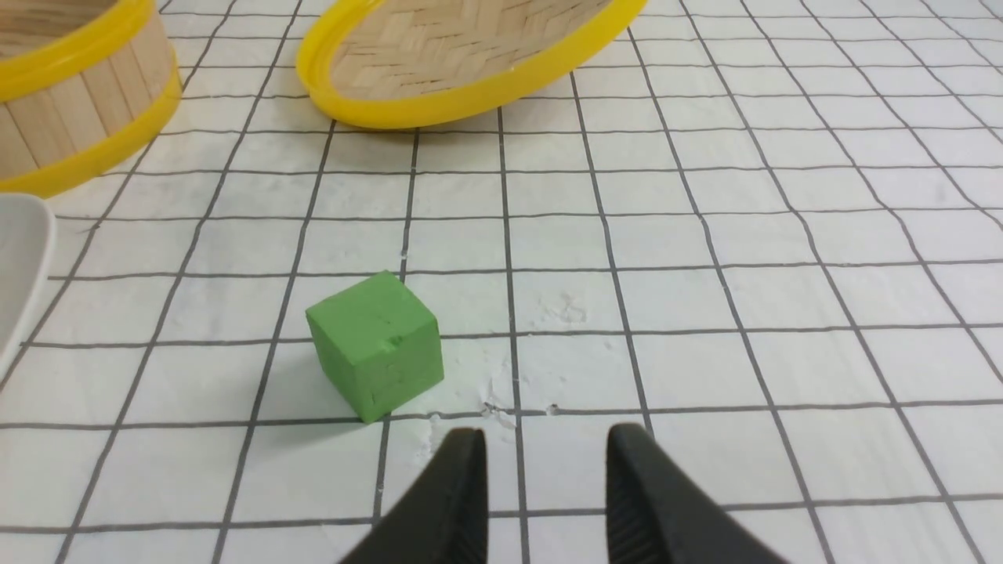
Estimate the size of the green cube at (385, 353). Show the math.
Physical size ≈ 4.7 cm
Endpoints: (345, 289), (413, 398)
Size in pixels = √((413 − 345)² + (398 − 289)²) = 128 px
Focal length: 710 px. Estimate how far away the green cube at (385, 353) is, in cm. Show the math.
Depth = focal length × physical size / size in pixels = 710 × 4.7 / 128 = 26.1 cm
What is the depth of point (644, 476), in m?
0.096
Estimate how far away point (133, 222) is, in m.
0.340
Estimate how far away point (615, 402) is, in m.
0.268
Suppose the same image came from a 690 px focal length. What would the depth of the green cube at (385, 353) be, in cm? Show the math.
Depth = focal length × physical size / size in pixels = 690 × 4.7 / 128 = 25.3 cm
